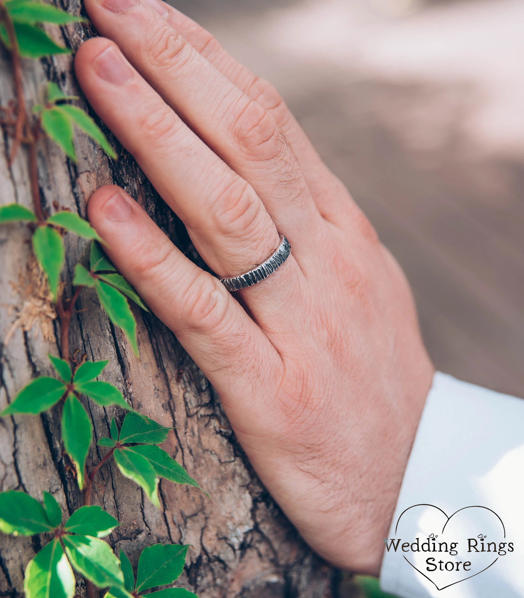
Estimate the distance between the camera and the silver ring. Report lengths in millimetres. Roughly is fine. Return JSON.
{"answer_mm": 168}
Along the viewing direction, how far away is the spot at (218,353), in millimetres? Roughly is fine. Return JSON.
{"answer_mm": 164}
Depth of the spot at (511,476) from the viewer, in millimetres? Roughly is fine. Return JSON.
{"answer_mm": 193}
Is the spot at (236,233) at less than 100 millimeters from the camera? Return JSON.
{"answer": false}
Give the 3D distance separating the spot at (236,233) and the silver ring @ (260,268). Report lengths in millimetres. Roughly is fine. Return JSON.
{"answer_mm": 12}
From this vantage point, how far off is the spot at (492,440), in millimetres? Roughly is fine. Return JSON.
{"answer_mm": 201}
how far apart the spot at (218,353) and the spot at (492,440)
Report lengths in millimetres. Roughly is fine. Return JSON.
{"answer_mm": 100}
